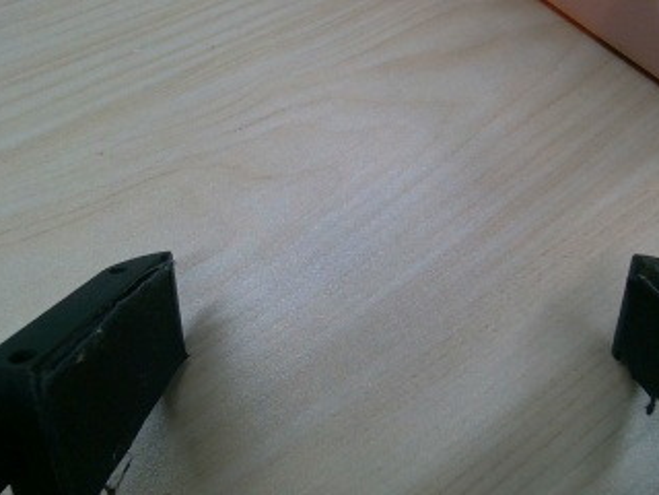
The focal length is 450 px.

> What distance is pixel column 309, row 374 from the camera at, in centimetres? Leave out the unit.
12.8
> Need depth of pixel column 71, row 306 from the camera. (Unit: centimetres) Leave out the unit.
7.7
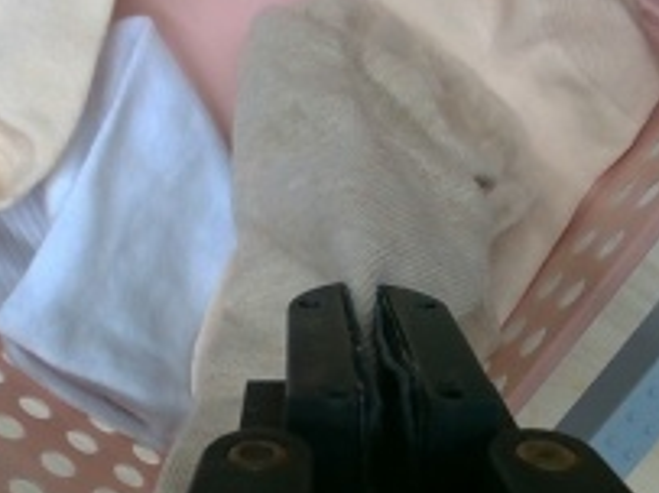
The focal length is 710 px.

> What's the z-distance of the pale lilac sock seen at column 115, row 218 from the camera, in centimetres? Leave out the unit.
18.1
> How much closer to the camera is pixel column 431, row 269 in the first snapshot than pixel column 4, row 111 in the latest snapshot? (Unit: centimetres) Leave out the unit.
3.9
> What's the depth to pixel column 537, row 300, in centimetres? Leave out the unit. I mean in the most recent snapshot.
19.2
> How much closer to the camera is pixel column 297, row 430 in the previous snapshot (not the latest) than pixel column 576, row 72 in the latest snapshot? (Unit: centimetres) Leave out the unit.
7.8
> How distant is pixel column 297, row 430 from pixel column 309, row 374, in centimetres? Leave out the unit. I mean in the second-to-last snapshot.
1.5
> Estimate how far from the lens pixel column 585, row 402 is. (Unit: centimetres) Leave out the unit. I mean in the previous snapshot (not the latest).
12.1
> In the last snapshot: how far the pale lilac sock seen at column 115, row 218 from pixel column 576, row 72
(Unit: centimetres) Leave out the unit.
13.0
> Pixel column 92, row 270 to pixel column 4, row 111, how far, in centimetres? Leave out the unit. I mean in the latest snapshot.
4.6
